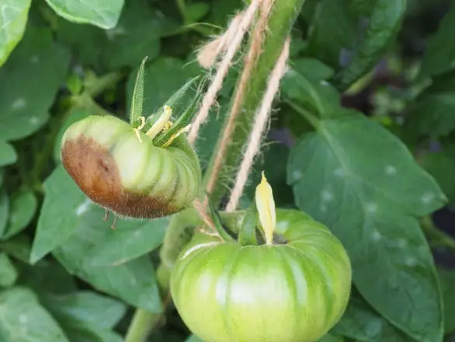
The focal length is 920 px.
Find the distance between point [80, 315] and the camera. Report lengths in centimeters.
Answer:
approximately 53.4 cm
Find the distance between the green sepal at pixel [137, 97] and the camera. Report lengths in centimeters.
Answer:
approximately 32.7 cm
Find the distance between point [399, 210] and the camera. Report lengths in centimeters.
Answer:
approximately 44.5 cm
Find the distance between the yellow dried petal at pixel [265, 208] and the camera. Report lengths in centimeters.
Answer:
approximately 35.7 cm
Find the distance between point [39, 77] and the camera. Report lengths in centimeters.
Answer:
approximately 48.6 cm
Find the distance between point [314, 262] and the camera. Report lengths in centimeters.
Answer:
approximately 35.5 cm
